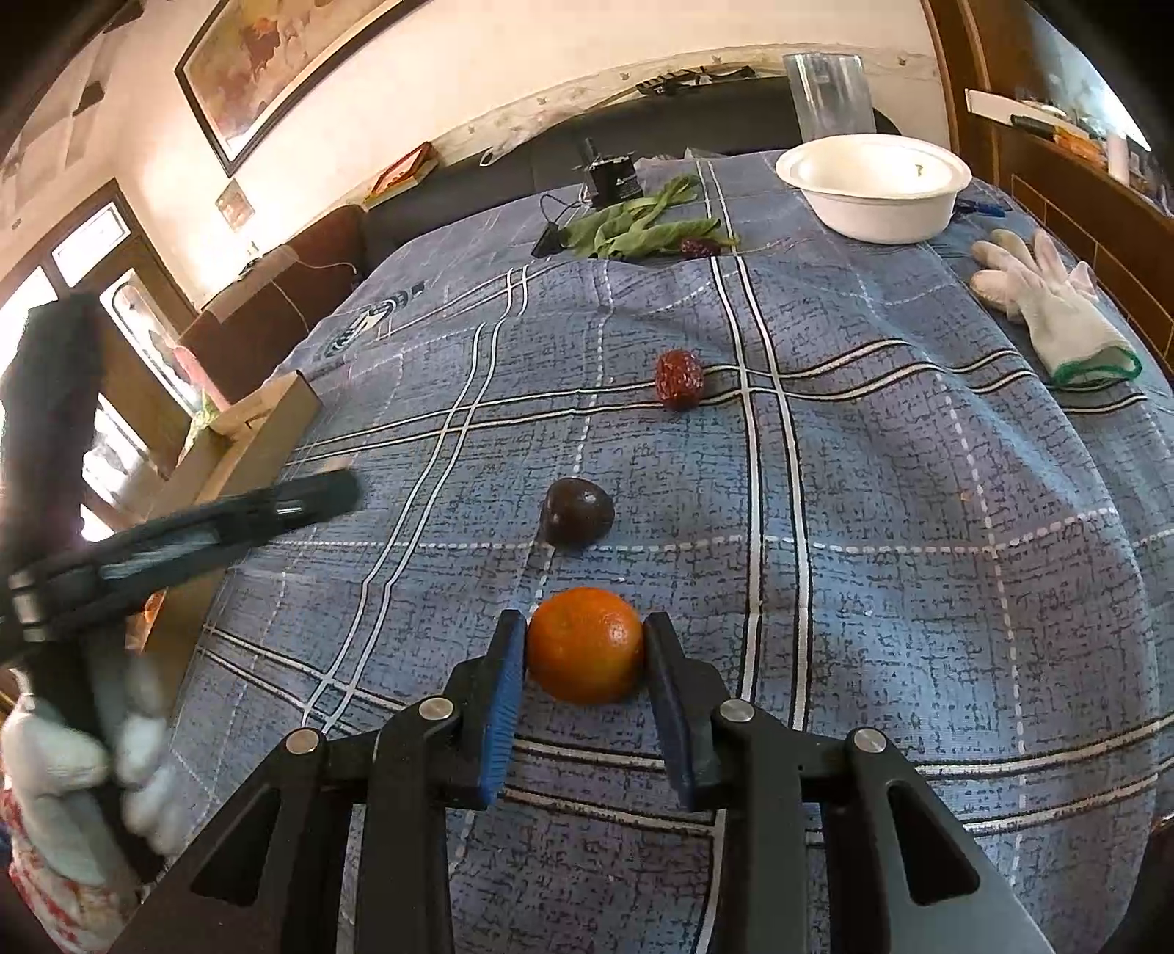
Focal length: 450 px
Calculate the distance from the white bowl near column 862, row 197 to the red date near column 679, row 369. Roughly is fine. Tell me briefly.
About 17 centimetres apart.

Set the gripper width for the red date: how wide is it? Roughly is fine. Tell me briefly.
About 2 centimetres, judging by the image.

